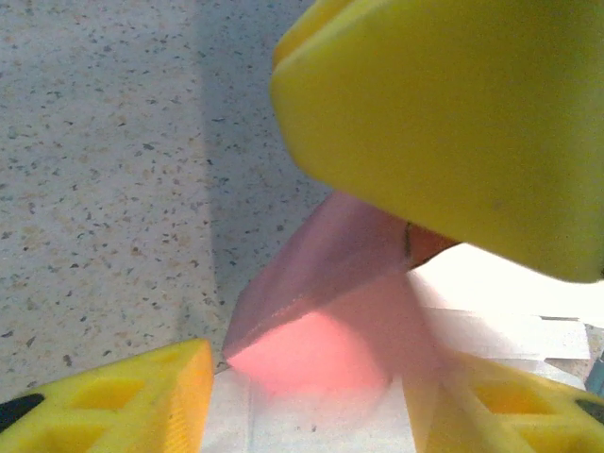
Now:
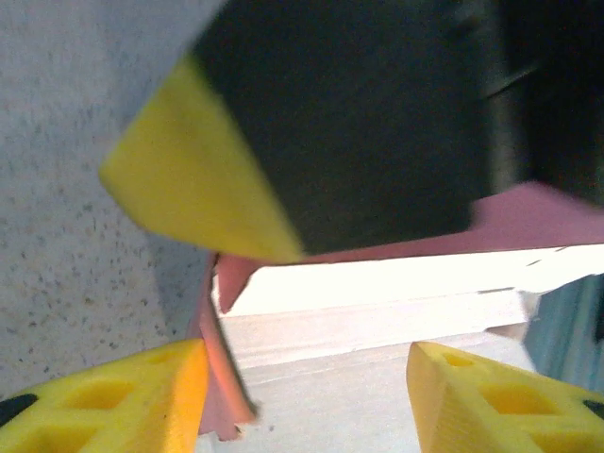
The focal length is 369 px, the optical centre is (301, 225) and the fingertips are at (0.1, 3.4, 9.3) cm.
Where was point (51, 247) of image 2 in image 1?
[105, 185]
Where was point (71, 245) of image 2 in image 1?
[125, 185]
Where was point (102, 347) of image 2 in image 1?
[144, 305]
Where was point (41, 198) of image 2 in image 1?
[101, 126]
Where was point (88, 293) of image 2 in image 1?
[135, 242]
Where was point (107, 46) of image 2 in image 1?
out of view
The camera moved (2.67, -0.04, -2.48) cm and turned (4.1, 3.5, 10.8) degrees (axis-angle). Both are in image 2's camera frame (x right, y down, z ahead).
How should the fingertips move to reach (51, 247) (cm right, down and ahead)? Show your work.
Same point in image 1: (105, 185)
Lens distortion: small
Corrected for the turn = (105, 185) rotated by (-4.1, -3.5, -10.8) degrees = (74, 251)
Shift in x = 74 - 51 = 23 px
Pixels from centre = 74 - 301 = -227 px
Depth = (focal length · move right - pixels from centre · move ahead) / shift = (369 · 2.67 - (-227) · (-2.48)) / 23 = (985.23 - 562.96) / 23 = 422.27 / 23 = 18.4 cm
Right of the camera ≈ -12.7 cm
Down from the camera ≈ 1.1 cm
Offset = (right, down, depth) - fingertips = (-12.7, 1.1, 18.4) - (0.1, 3.4, 9.3) = (-12.8, -2.3, 9.1) cm
Is that point where the fingertips would close? no
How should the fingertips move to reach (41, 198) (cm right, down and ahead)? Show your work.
Same point in image 1: (101, 126)
Lens distortion: small
Corrected for the turn = (101, 126) rotated by (-4.1, -3.5, -10.8) degrees = (61, 193)
Shift in x = 61 - 41 = 20 px
Pixels from centre = 61 - 301 = -240 px
Depth = (focal length · move right - pixels from centre · move ahead) / shift = (369 · 2.67 - (-240) · (-2.48)) / 20 = (985.23 - 595.2) / 20 = 390.03 / 20 = 19.5 cm
Right of the camera ≈ -14.0 cm
Down from the camera ≈ -1.5 cm
Offset = (right, down, depth) - fingertips = (-14.0, -1.5, 19.5) - (0.1, 3.4, 9.3) = (-14.1, -4.9, 10.2) cm
Is that point where the fingertips would close? no
